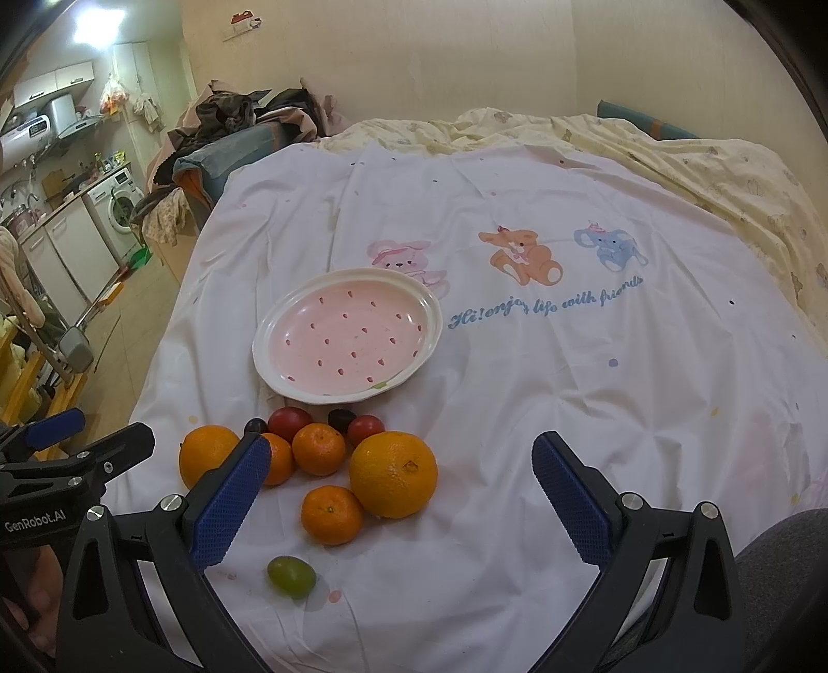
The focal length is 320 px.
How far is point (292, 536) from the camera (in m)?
0.20
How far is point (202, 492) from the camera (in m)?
0.07
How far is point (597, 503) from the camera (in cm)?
6.3
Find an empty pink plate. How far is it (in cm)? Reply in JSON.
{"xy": [352, 336], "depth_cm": 34.7}
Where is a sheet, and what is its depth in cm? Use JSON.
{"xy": [517, 389], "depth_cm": 26.2}
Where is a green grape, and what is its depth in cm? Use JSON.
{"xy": [292, 575], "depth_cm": 15.7}
